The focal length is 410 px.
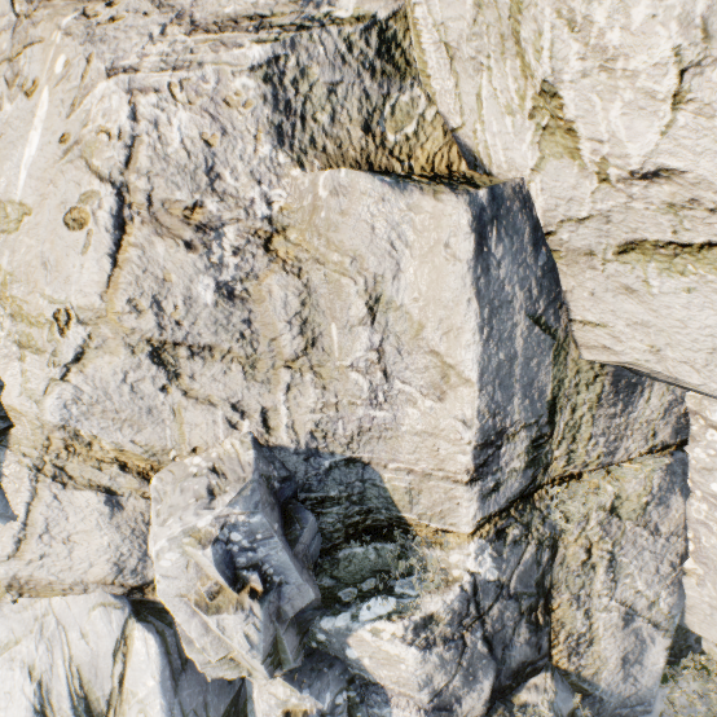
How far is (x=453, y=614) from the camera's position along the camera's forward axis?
7.14m

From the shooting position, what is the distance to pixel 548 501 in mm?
7271

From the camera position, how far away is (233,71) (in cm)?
554

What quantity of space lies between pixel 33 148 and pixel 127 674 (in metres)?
8.83

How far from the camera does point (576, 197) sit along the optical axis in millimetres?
5049

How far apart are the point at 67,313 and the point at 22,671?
21.5ft

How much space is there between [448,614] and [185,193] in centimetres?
795

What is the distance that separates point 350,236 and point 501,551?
19.6ft

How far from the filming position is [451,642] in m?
7.42

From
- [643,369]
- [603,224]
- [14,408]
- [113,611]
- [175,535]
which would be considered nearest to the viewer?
[603,224]

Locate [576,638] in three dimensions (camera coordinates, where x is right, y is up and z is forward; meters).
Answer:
(4.76, -6.11, 8.60)

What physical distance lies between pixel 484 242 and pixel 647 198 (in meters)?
1.81

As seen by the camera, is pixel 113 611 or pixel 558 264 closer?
pixel 558 264

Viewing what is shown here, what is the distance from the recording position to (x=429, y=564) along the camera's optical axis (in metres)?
7.15

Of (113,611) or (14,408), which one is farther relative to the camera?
(113,611)

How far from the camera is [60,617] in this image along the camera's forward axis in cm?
769

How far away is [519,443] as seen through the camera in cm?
664

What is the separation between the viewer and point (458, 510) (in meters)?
6.66

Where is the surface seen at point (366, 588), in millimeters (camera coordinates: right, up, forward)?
(170, -4243, 7480)

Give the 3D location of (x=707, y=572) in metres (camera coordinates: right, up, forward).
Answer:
(7.03, -4.32, 7.87)

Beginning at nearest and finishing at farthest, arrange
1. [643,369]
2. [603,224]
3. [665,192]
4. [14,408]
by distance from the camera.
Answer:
[665,192] → [603,224] → [643,369] → [14,408]

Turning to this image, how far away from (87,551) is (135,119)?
22.8 ft

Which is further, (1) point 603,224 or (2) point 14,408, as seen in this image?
(2) point 14,408
